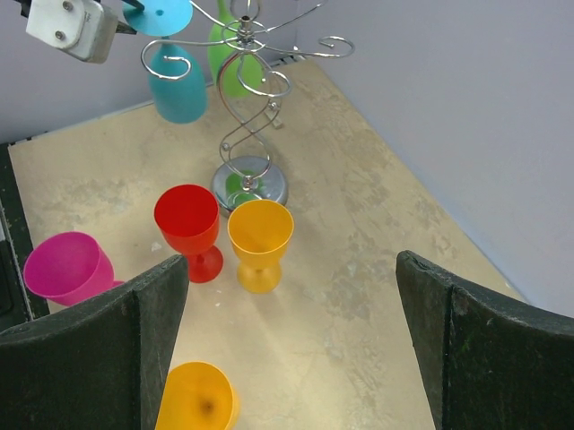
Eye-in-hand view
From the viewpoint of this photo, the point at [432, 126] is 67 cm away.
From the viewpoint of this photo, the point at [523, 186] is 56 cm away.
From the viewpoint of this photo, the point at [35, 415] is 6 cm away.
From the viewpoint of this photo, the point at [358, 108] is 83 cm away.
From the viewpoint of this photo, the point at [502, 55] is 51 cm away.
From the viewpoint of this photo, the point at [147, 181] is 68 cm away.
